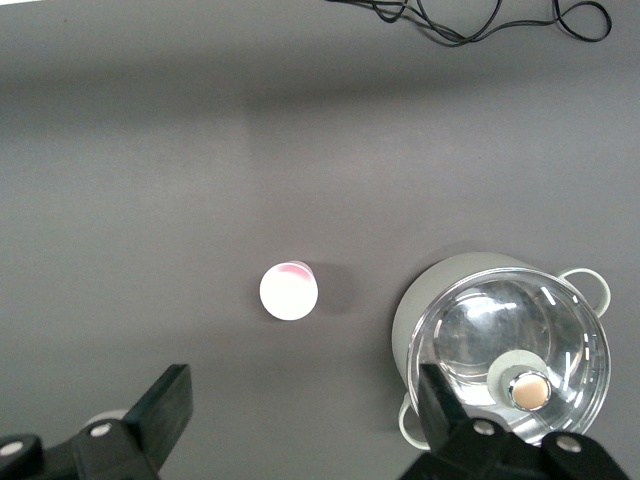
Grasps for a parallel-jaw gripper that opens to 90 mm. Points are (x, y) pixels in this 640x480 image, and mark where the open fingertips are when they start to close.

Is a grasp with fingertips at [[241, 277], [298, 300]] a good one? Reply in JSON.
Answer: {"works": false, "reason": "finger_hits_object"}

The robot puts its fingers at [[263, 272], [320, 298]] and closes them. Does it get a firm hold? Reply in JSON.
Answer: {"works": true}

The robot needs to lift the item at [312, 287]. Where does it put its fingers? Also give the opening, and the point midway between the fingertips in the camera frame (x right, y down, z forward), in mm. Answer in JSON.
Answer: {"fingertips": [[263, 271], [319, 304]], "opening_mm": 90, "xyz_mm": [-43, 64, 534]}

